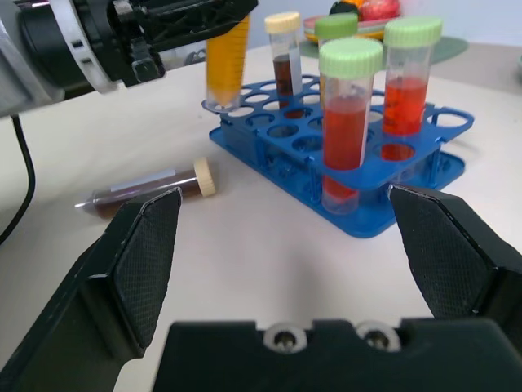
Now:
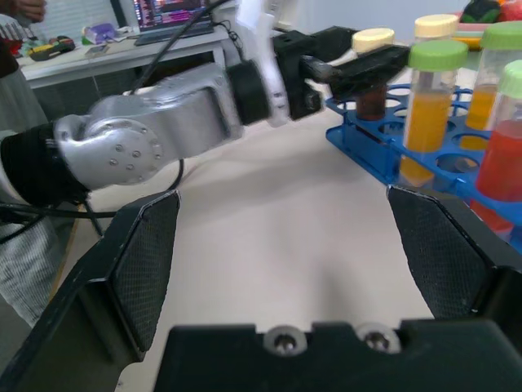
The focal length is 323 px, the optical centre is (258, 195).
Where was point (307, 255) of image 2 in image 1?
[184, 255]
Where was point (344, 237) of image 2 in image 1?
[220, 231]
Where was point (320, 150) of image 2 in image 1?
[204, 151]
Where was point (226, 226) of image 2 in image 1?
hidden
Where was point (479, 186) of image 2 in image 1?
[326, 162]
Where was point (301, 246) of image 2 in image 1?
[178, 247]
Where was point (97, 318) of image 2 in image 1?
on the gripper
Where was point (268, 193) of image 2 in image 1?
hidden
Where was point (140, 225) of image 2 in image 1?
on the gripper
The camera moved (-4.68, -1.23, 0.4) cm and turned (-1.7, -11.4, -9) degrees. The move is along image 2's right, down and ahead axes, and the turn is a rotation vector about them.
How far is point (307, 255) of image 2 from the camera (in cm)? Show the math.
Match in image 1: (184, 255)
Lens distortion: small
Corrected for the turn = (184, 255) rotated by (1.7, 11.4, 9) degrees = (242, 237)
Disparity in x = 242 - 307 = -65 px
Pixels from centre = 242 - 258 = -16 px
Depth = (focal length × move right - pixels from centre × move ahead) / disparity = (323 × (-4.68) - (-16) × 0.4) / (-65) = (-1511.64 - (-6.4)) / (-65) = -1505.24 / (-65) = 23.2 cm
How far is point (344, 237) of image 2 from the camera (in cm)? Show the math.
Match in image 1: (220, 231)
Lens distortion: small
Corrected for the turn = (220, 231) rotated by (1.7, 11.4, 9) degrees = (280, 220)
Disparity in x = 280 - 344 = -64 px
Pixels from centre = 280 - 258 = 22 px
Depth = (focal length × move right - pixels from centre × move ahead) / disparity = (323 × (-4.68) - 22 × 0.4) / (-64) = (-1511.64 - 8.8) / (-64) = -1520.44 / (-64) = 23.8 cm
